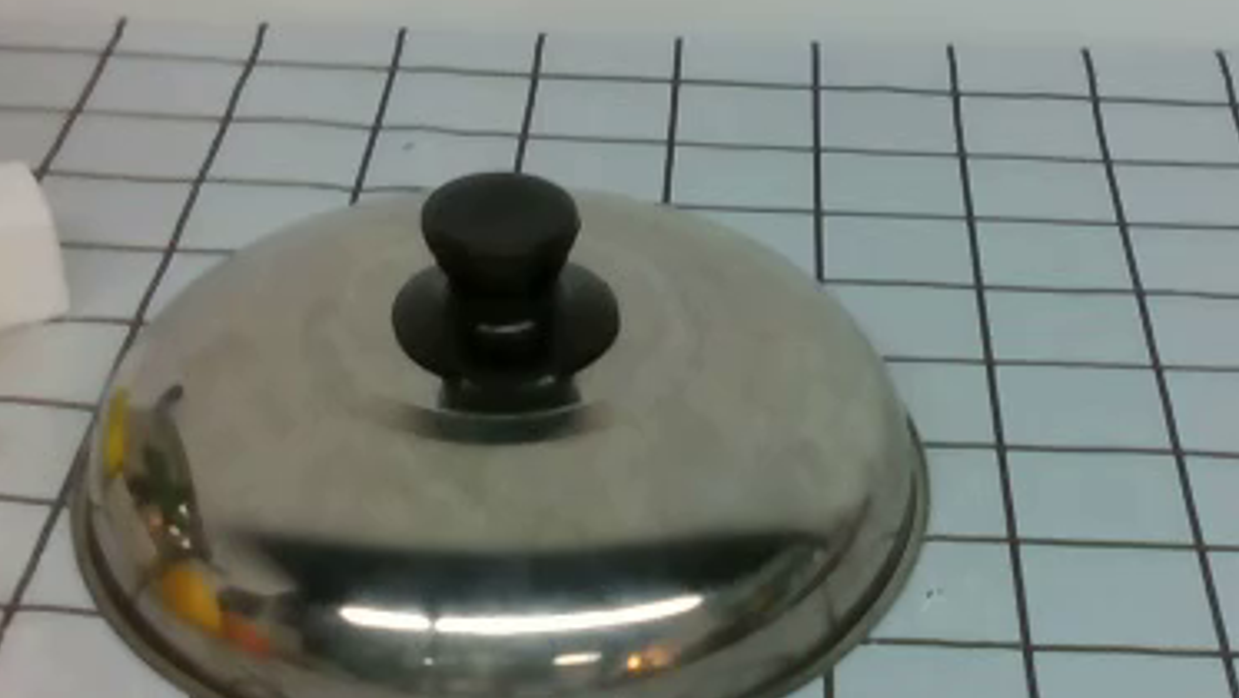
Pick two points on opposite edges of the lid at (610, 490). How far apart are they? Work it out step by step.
True size ≈ 20.4 cm
Endpoints: (102, 404), (914, 543)
Apparent size = √((914 - 102)² + (543 - 404)²) = 824 px
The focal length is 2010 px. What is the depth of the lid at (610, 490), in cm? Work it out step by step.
Distance from the camera = focal length × true size / apparent size = 2010 × 20.4 / 824 = 49.8 cm
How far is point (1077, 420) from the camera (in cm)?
56.2
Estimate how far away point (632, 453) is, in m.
0.471
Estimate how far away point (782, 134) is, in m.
0.672
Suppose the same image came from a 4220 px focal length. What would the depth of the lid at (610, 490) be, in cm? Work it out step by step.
Distance from the camera = focal length × true size / apparent size = 4220 × 20.4 / 824 = 104.5 cm
